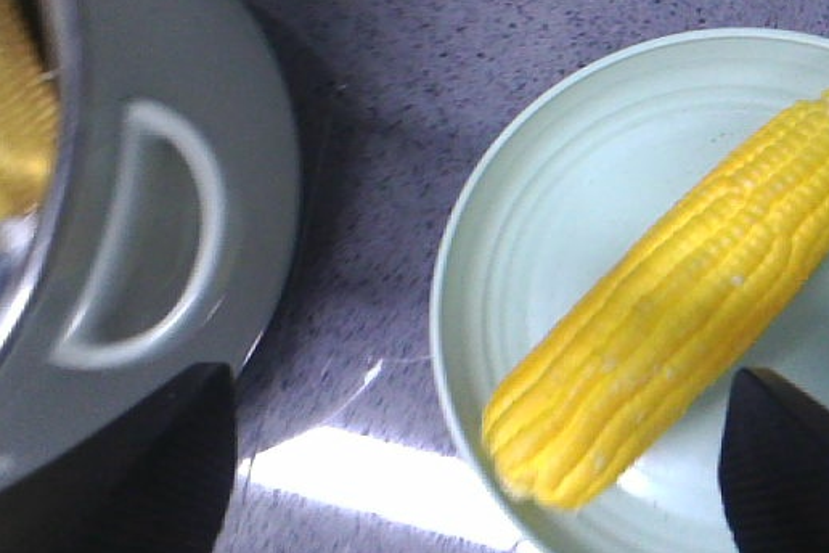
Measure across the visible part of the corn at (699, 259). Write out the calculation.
Real span ~ 4.5 cm
Endpoints: (660, 220), (765, 326)
Span in the image = sqrt((765 - 660)**2 + (326 - 220)**2) = 149 px
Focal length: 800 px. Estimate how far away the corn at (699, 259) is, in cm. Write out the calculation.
Distance = focal length * real span / span in the image = 800 * 4.5 / 149 = 24.2 cm
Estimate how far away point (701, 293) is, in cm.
23.8
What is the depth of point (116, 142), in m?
0.208
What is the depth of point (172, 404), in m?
0.100
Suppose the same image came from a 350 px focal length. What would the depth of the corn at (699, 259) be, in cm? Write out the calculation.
Distance = focal length * real span / span in the image = 350 * 4.5 / 149 = 10.6 cm
